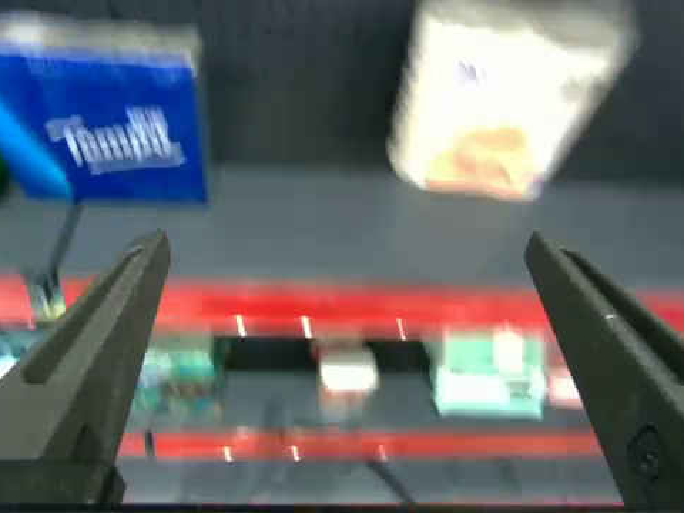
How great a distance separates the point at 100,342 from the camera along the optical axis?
8.4cm

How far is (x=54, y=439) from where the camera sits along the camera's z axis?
0.067 m

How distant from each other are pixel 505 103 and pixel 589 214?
0.161 meters

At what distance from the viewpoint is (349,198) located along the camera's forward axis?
0.447m

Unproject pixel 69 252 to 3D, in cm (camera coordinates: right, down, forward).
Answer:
(-22.2, -0.3, 36.7)

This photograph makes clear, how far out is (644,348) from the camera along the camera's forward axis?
8.9cm

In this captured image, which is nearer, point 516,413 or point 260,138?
point 260,138

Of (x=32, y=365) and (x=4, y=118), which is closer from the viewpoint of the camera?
(x=32, y=365)

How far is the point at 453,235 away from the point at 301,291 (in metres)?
0.155

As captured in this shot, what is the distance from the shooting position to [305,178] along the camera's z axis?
1.495 feet

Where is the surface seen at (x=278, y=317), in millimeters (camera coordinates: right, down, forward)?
(-54, 51, 393)

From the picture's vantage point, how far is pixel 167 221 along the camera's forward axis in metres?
0.399

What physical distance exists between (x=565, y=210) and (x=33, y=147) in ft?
1.598

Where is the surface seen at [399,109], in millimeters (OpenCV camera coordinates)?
(55, -141, 450)

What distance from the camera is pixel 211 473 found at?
1.021m

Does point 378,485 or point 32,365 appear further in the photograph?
point 378,485

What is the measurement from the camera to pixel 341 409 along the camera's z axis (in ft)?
2.477

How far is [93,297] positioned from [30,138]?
340mm

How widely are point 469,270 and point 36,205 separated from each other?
0.385 m

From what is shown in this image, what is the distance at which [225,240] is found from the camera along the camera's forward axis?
1.297ft

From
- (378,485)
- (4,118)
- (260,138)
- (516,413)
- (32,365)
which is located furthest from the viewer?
(378,485)

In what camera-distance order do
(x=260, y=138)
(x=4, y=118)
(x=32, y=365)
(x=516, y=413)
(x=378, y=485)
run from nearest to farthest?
1. (x=32, y=365)
2. (x=4, y=118)
3. (x=260, y=138)
4. (x=516, y=413)
5. (x=378, y=485)

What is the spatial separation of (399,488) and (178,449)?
23.28 inches
